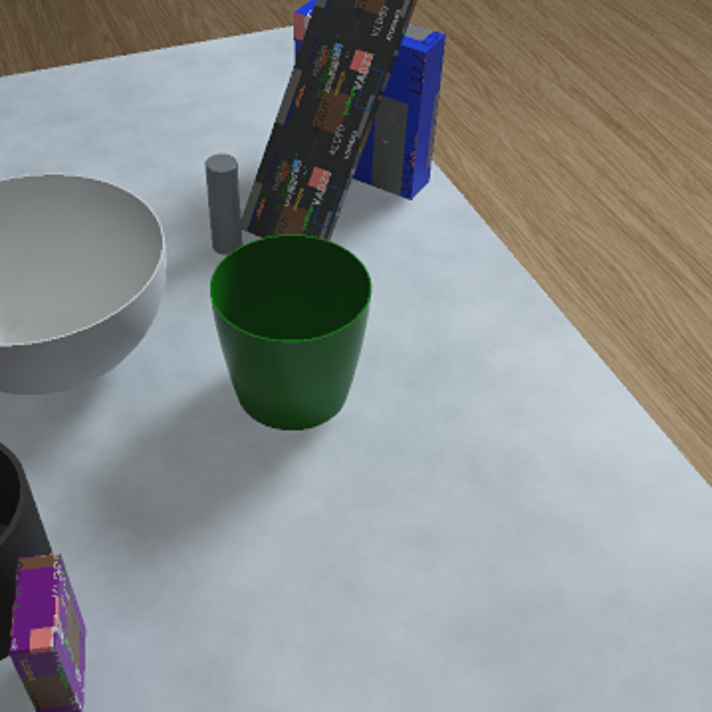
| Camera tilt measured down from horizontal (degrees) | 45° |
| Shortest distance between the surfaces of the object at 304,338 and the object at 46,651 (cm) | 14.8 cm |
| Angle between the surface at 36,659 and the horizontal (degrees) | 88° |
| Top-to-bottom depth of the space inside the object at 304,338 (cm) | 7.7 cm |
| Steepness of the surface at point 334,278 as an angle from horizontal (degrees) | 85° |
